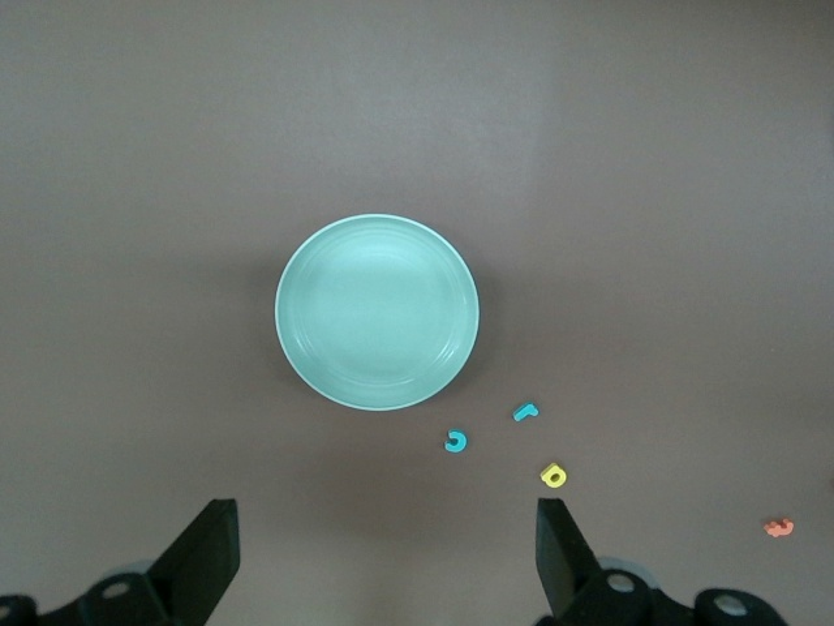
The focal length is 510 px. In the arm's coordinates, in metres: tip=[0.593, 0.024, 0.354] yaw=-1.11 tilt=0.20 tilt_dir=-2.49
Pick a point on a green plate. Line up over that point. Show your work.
Green plate: at (378, 296)
Going straight down, the gripper lands at: (396, 281)
Error right in the picture ≈ -0.018 m
Error up in the picture ≈ -0.014 m
Picture right, in the arm's axes = (cos(yaw), sin(yaw)) = (cos(-1.11), sin(-1.11)) = (0.445, -0.896)
Picture up, in the arm's axes = (-sin(yaw), cos(yaw)) = (0.896, 0.445)
Move = error right × picture right + error up × picture up = -0.018 × (0.445, -0.896) + (-0.014) × (0.896, 0.445) = (-0.021, 0.010) m
Goal = tip + move = (0.593, 0.024) + (-0.021, 0.010) = (0.572, 0.034) m
Distance to move = √((-0.021)² + 0.010²) = 0.023 m
Lined up before moving (within 0.02 m)? 0.023 ≥ 0.02, so no
